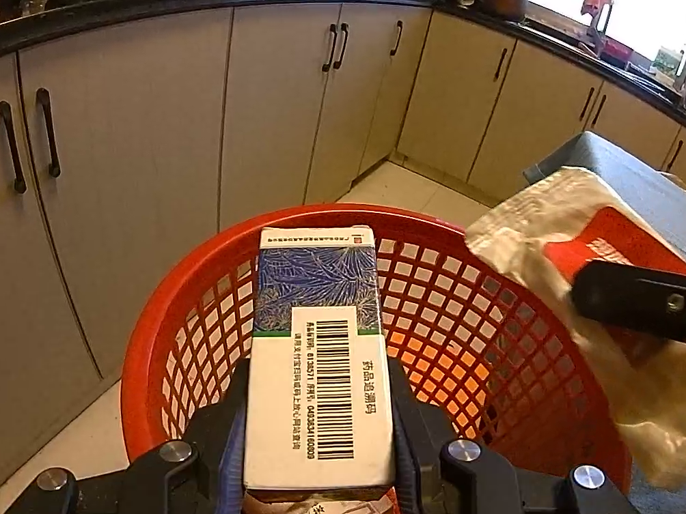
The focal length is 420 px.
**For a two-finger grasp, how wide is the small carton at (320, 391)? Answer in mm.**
33

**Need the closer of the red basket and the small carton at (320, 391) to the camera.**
small carton

